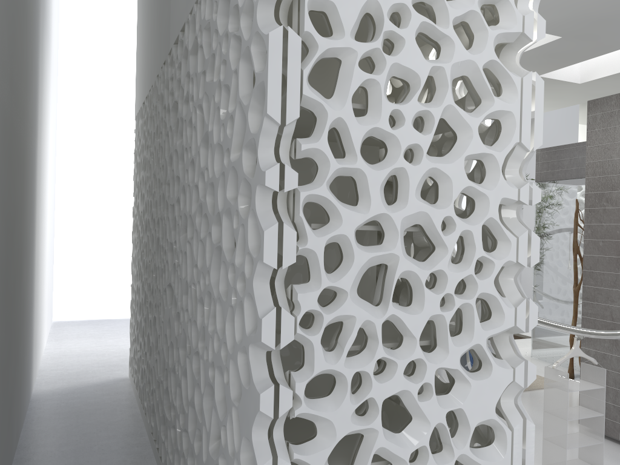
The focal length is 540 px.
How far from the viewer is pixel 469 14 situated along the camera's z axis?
2.19m

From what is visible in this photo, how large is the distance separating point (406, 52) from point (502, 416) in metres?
1.62

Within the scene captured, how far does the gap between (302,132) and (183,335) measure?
144 centimetres

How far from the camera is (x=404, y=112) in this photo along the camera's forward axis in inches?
80.7

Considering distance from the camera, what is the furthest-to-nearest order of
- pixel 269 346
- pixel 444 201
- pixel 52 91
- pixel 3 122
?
pixel 52 91 > pixel 3 122 > pixel 444 201 > pixel 269 346

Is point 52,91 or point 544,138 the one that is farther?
point 544,138

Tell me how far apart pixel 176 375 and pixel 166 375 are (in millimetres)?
511

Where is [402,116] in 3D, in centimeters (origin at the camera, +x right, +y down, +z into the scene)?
(35, -44, 206)

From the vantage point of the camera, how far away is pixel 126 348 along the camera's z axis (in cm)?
796

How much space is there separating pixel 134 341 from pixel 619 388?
481 centimetres

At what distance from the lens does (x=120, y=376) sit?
6456 mm

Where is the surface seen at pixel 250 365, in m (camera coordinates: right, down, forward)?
(-0.22, 0.48, 1.95)

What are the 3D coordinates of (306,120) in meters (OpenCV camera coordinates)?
(-0.01, -0.50, 2.39)

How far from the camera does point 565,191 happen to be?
6871mm

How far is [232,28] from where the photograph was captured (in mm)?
2346

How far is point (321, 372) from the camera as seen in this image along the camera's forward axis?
194 cm

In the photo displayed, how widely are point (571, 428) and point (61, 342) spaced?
7.07m

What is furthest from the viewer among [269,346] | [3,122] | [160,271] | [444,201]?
[160,271]

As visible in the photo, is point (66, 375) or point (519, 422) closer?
point (519, 422)

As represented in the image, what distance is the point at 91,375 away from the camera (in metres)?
6.50

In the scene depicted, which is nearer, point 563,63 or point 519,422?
point 519,422

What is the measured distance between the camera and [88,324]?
9813 mm

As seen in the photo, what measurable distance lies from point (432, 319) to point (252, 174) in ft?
3.02
